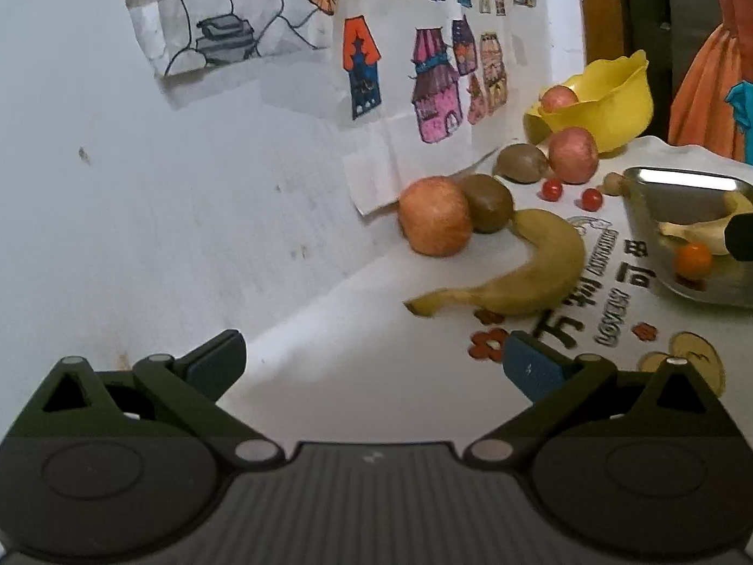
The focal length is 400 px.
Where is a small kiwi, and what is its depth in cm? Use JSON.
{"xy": [489, 199], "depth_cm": 34.4}
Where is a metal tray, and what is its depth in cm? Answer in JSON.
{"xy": [658, 194], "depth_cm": 39.7}
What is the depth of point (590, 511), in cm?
4.0
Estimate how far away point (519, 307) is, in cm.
24.4
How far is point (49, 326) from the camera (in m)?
0.157
